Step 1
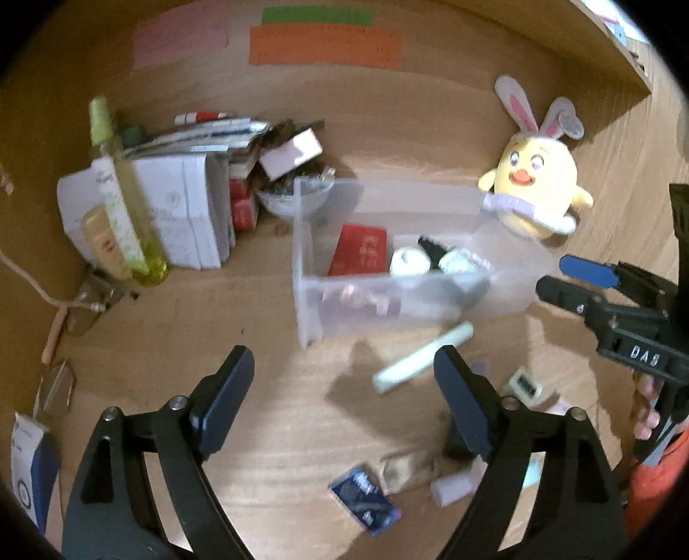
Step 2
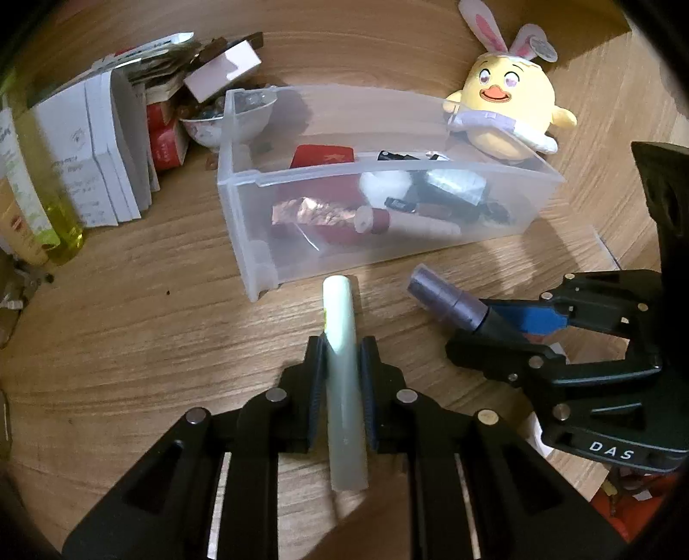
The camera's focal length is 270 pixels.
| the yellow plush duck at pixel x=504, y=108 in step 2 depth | 24.9 centimetres |
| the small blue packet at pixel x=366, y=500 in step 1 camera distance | 12.6 centimetres |
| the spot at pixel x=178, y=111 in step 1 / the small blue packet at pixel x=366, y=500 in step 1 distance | 47.8 centimetres |
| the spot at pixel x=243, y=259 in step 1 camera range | 29.4 centimetres |
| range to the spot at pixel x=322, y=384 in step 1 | 19.7 centimetres |
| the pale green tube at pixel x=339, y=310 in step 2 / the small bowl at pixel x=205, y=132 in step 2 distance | 21.3 centimetres |
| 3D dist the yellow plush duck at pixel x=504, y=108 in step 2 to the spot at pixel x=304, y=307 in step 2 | 35.4 centimetres |
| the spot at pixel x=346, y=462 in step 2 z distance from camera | 9.0 centimetres |
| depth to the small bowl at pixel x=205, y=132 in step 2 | 19.9 centimetres |
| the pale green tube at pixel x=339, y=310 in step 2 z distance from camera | 13.0 centimetres |
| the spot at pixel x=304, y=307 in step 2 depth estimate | 14.6 centimetres |
